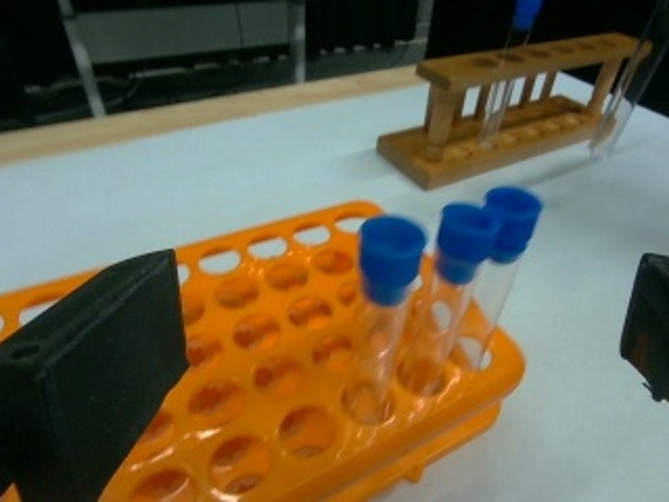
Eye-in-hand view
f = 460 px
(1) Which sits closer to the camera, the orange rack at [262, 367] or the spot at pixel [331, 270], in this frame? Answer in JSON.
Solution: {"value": "orange rack at [262, 367]"}
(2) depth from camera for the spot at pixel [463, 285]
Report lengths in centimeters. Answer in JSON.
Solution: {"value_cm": 13.2}
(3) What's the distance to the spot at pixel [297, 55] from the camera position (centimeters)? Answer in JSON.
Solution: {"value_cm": 180.1}
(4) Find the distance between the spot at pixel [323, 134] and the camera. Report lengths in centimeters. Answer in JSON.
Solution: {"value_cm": 40.3}
